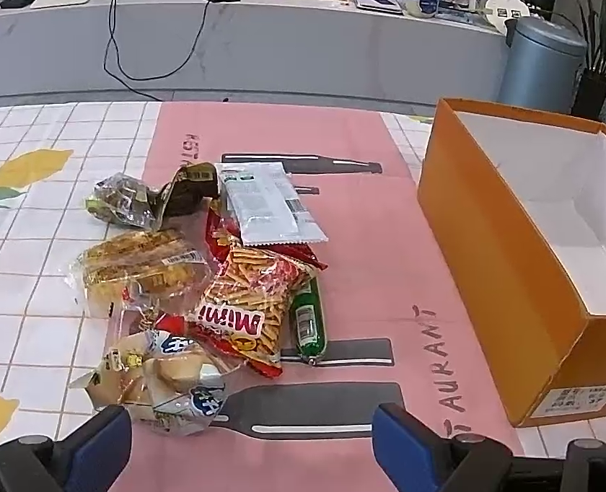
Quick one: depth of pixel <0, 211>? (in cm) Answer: About 48.7 cm.
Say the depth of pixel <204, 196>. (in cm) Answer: About 48.9 cm.
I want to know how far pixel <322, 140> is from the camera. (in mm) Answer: About 651 mm.
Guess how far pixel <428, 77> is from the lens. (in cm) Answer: About 173.6 cm.
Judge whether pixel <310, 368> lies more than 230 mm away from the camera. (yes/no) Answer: Yes.
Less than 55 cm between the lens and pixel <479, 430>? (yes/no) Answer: Yes.
